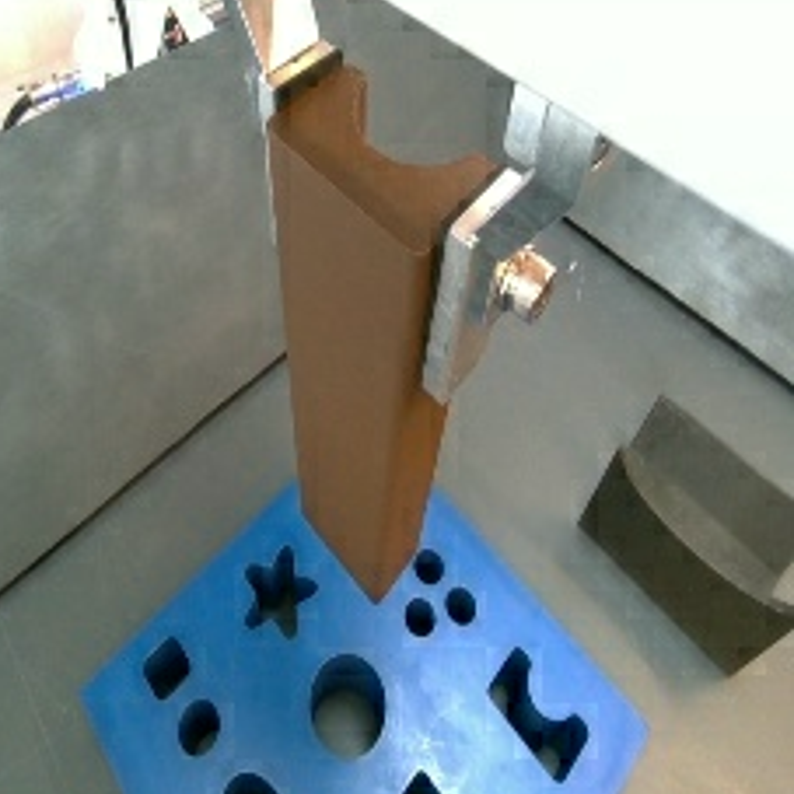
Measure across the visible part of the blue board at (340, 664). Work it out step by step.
Physical size ≈ 27.5 cm
Edges: (110, 664), (589, 664)
Size in pixels = 589 − 110 = 479 px
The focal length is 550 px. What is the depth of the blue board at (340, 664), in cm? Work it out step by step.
Depth = focal length × physical size ÷ size in pixels = 550 × 27.5 ÷ 479 = 31.6 cm
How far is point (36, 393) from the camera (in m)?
0.385
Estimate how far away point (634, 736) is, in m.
0.295
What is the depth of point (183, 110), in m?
0.433
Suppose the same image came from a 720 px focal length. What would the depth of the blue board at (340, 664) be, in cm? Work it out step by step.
Depth = focal length × physical size ÷ size in pixels = 720 × 27.5 ÷ 479 = 41.3 cm
